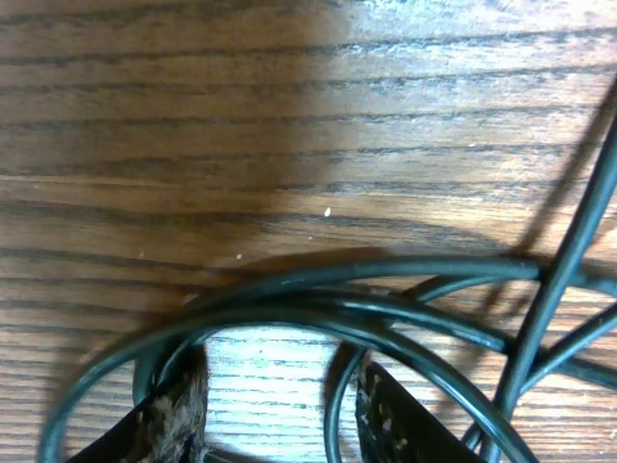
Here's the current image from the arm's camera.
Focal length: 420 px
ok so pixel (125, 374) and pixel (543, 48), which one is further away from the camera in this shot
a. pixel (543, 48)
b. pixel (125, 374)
b
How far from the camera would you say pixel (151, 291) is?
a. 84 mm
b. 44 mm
a
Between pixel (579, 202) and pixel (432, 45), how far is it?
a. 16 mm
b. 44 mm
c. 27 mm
b
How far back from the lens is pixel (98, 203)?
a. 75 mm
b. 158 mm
a
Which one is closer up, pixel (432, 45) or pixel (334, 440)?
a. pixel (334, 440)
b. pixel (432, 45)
b
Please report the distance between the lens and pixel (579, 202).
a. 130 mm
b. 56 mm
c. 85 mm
c
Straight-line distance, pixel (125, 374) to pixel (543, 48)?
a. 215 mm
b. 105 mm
b
